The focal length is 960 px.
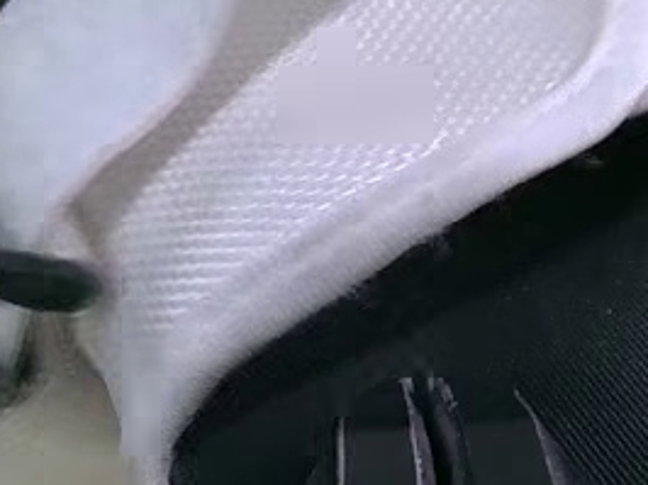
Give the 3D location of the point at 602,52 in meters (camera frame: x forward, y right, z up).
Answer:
(0.103, 0.030, 0.020)

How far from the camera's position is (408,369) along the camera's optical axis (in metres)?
0.103

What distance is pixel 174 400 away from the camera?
10.0cm

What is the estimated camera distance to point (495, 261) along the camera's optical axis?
0.345 ft

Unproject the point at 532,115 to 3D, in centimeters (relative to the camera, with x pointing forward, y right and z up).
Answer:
(10.1, 2.2, 1.3)

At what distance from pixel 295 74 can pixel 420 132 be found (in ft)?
0.050

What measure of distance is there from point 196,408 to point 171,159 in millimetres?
27

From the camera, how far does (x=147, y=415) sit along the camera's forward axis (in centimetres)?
10.1

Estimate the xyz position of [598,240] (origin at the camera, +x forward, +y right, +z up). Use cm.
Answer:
(10.4, 3.0, 0.0)

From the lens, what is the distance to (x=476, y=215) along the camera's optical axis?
0.352 ft

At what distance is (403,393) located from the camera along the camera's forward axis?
83 millimetres

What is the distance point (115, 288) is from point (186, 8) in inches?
1.19

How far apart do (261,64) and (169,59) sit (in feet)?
0.036

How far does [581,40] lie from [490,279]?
27 millimetres

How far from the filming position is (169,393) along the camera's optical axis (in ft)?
0.327

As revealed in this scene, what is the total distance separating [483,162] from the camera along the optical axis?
0.328ft

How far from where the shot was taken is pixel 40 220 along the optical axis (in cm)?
10.1
